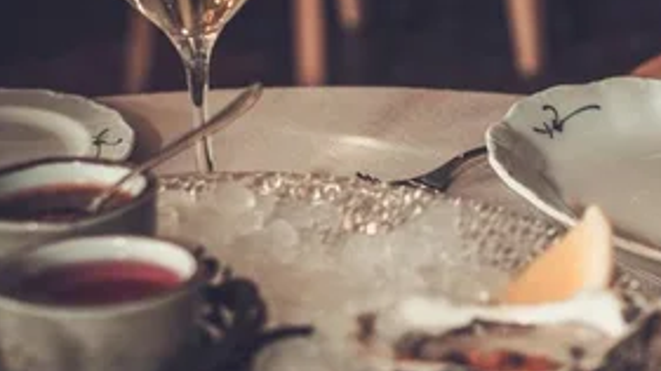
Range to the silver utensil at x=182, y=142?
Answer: About 82.3 centimetres.
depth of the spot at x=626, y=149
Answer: Close to 99.3 centimetres.
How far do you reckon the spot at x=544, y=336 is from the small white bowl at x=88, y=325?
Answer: ~15.3 centimetres
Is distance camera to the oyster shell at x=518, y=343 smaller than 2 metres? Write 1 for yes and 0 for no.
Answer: 1
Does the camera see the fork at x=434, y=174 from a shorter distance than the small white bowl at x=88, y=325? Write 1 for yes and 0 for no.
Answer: 0
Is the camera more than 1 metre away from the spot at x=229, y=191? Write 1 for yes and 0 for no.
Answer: 0
